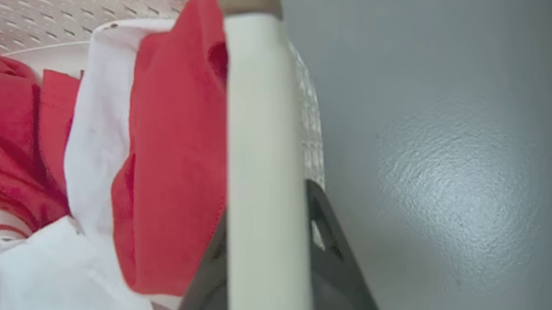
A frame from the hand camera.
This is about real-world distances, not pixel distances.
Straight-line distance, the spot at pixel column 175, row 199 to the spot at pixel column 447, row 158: 16 cm.
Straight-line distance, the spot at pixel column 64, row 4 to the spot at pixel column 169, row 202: 11 cm.
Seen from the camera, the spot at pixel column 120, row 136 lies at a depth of 16 cm.
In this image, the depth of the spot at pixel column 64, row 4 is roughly 19 cm.
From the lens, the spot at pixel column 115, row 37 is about 18 cm away.
